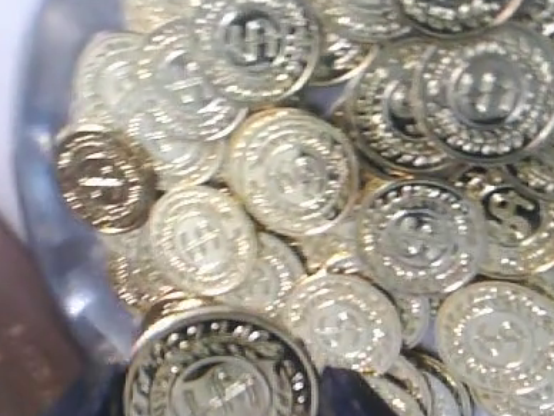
the spot at (326, 342) z-depth (centimetres) = 20.5
the spot at (364, 309) depth from viewpoint (centimetres) = 20.0
estimated depth of the spot at (401, 150) (centimetres) = 18.6
the spot at (136, 179) z-depth (centimetres) = 20.6
